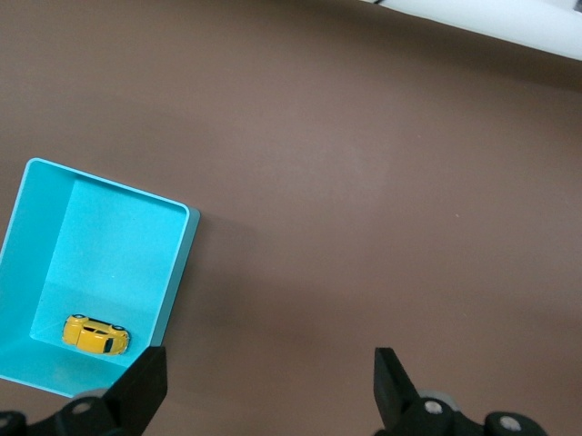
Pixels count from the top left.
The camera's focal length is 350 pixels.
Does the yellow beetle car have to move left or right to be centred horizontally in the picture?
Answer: right
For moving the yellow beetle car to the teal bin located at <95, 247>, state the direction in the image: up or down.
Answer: up
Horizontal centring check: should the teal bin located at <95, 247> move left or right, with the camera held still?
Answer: right
